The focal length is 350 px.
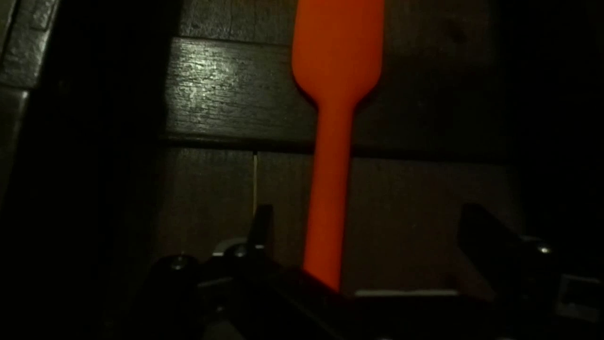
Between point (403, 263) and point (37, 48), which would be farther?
point (403, 263)

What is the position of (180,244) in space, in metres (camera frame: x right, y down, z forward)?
(-0.066, 0.039, 0.186)

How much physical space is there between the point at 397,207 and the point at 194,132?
0.126 metres

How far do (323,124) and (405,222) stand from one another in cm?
7.5

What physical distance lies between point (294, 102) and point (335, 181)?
0.190ft

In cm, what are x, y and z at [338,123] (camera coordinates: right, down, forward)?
(2.0, -2.8, 20.0)

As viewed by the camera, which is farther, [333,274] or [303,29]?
[303,29]

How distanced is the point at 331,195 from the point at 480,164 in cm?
10.3

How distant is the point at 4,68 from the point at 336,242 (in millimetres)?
152

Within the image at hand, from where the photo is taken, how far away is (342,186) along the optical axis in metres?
0.192

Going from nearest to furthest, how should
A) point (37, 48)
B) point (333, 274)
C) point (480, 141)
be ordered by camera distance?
point (37, 48) < point (333, 274) < point (480, 141)

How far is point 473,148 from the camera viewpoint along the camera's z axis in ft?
0.724

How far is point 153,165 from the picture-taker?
0.637 feet

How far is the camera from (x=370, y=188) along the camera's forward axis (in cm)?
20.6

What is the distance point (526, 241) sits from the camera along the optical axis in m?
0.121

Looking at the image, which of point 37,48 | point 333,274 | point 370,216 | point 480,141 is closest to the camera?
point 37,48

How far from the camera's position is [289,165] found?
0.204 m

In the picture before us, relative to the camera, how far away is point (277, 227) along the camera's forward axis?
193 millimetres

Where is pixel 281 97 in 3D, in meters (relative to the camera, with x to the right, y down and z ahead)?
(-0.013, -0.046, 0.213)

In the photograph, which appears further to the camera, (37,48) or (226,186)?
(226,186)

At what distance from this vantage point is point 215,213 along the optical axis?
7.56 inches

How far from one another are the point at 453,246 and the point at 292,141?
0.113 metres

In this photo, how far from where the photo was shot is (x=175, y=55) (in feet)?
0.692
